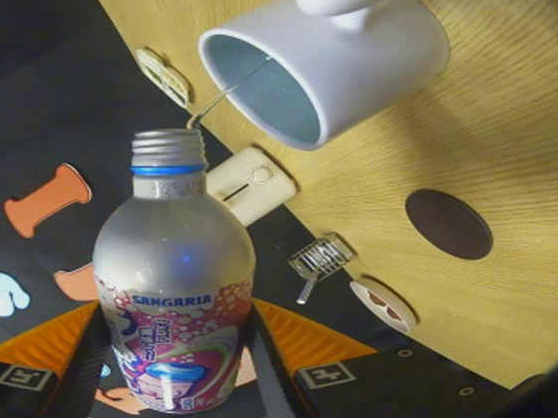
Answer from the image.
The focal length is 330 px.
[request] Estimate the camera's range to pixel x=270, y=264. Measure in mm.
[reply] Approximately 897 millimeters.
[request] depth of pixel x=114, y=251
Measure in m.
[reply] Its depth is about 0.098 meters.
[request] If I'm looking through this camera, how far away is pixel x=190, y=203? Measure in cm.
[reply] It's roughly 10.8 centimeters from the lens.
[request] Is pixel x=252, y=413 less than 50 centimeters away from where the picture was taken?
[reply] No.
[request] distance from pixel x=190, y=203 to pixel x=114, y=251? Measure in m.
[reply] 0.032 meters
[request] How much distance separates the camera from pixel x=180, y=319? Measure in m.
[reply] Around 0.101 meters.
